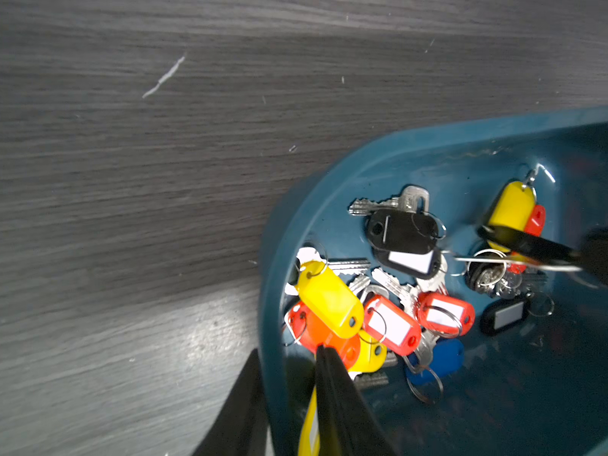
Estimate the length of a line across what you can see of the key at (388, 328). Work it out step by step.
Physical span ≈ 1.9 cm
Edge pixels: (379, 341), (402, 310)
Apparent span = √((402 − 379)² + (341 − 310)²) = 39 px
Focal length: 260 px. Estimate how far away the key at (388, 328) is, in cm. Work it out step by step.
Distance = focal length × physical span ÷ apparent span = 260 × 1.9 ÷ 39 = 12.7 cm
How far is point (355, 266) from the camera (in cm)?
13.2
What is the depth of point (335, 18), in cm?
12.2
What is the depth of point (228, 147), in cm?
11.6
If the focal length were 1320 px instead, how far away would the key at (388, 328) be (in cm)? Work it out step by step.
Distance = focal length × physical span ÷ apparent span = 1320 × 1.9 ÷ 39 = 64.3 cm
